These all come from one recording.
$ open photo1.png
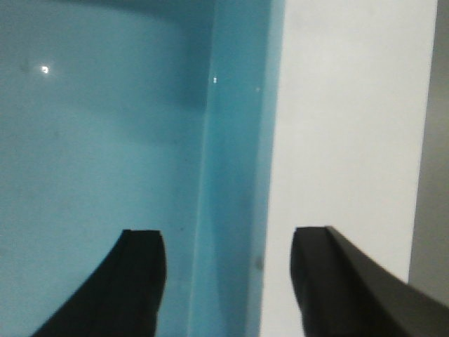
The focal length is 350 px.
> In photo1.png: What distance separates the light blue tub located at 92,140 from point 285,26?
14.7 cm
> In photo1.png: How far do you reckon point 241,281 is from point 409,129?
15.8 cm
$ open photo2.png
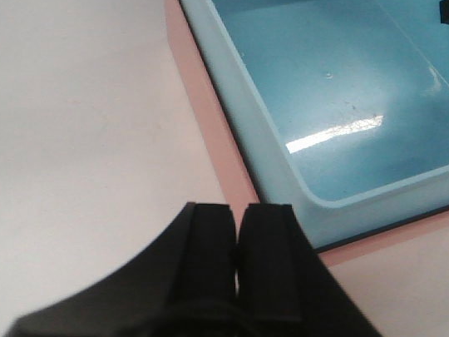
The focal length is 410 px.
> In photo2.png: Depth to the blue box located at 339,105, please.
34.3 cm
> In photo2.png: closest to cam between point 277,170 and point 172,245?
Point 172,245
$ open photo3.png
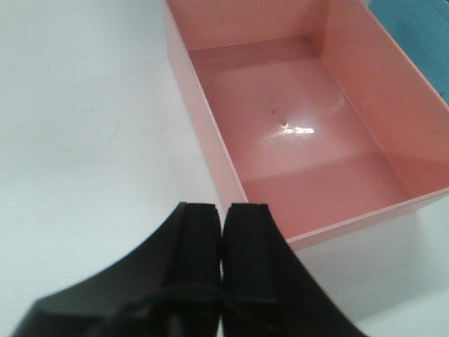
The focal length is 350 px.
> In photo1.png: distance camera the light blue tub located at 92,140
20.6 cm
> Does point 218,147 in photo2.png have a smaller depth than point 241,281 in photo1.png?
No
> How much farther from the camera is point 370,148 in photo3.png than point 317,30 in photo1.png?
20.3 cm
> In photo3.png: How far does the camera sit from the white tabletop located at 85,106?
41.7 cm
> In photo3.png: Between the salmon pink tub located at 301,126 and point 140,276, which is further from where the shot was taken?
The salmon pink tub located at 301,126
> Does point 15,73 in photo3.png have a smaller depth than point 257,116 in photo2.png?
No
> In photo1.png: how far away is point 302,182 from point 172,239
9.4 cm
